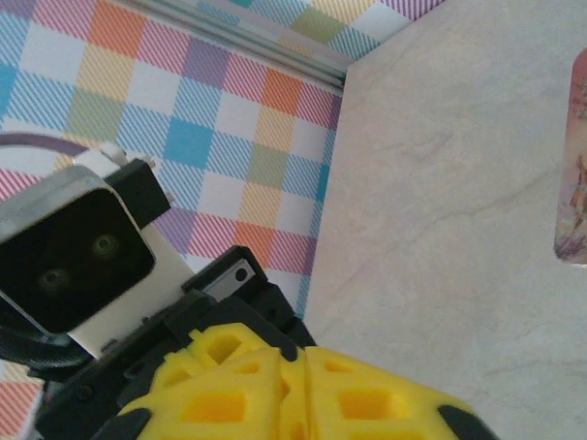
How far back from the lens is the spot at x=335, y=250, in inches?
It's 29.1 in away.
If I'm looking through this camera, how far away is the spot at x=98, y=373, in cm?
The spot at x=98, y=373 sits about 13.2 cm away.
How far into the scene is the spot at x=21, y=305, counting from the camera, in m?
The depth is 0.116 m.
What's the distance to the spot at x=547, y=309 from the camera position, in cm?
About 37.4 cm.
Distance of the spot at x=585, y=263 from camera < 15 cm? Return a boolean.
False
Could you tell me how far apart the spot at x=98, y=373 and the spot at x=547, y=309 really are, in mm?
It's about 401 mm.
